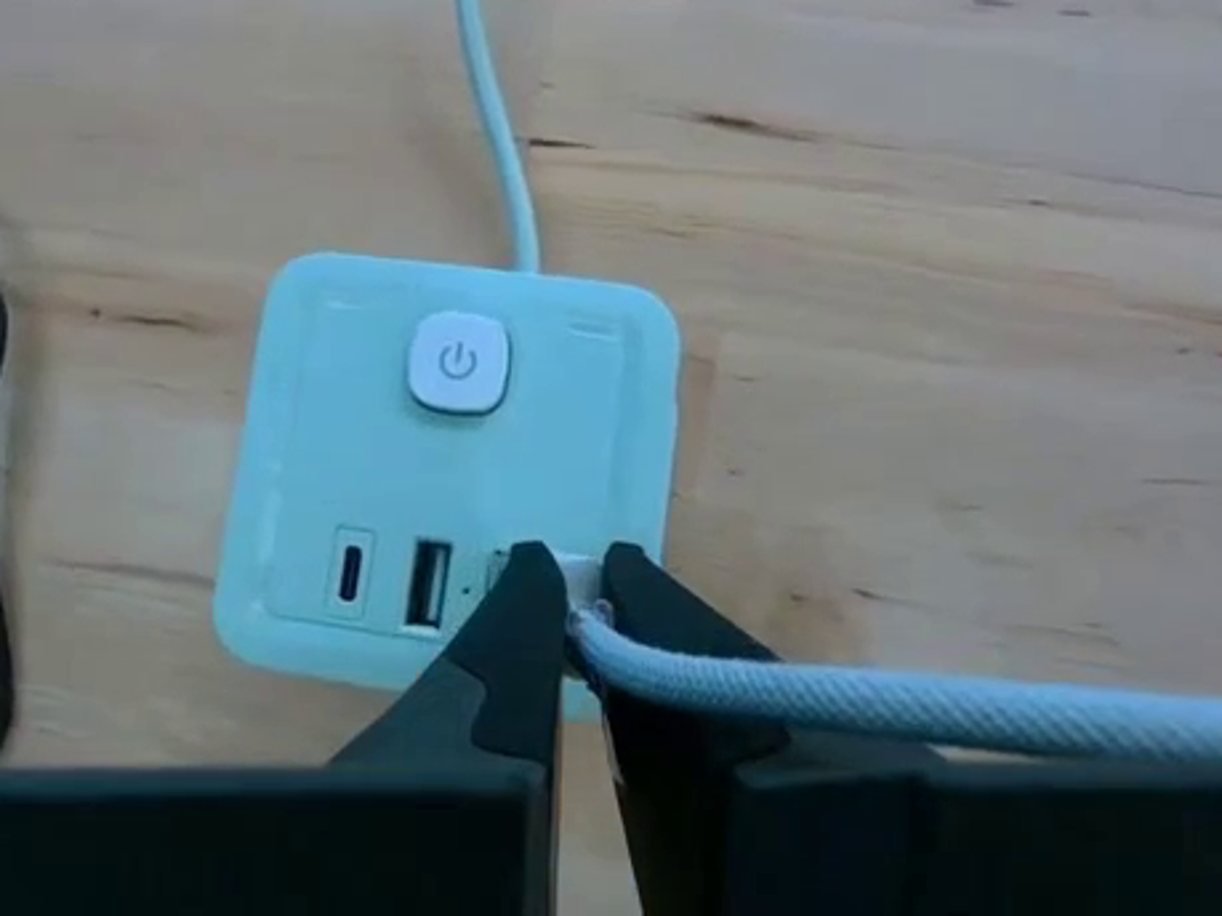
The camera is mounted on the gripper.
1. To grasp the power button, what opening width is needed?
1.5 cm.
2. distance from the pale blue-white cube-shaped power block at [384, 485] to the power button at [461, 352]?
2.3 cm.
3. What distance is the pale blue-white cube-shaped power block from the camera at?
12.9 cm.
